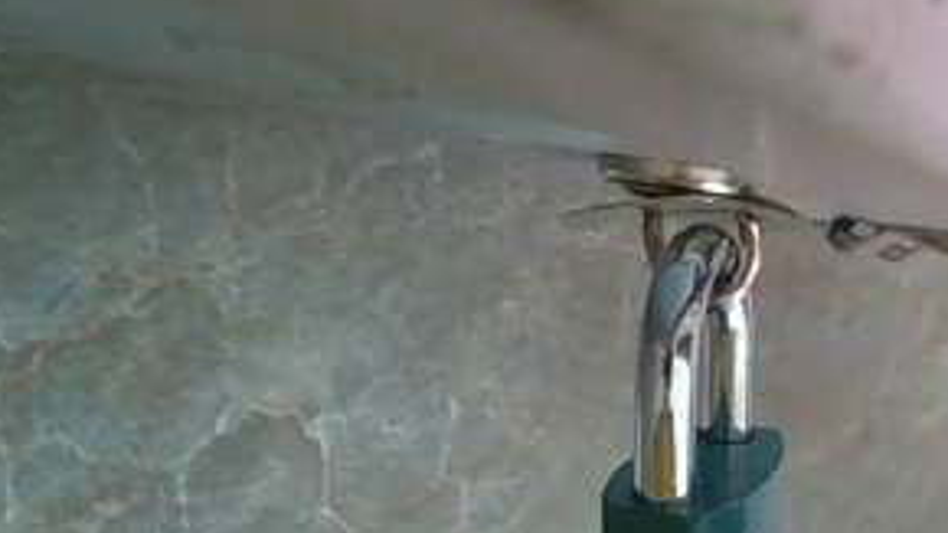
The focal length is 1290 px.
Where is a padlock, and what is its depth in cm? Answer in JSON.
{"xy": [694, 511], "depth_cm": 8.6}
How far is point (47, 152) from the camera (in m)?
0.12
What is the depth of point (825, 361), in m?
0.30
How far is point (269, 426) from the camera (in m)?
0.15
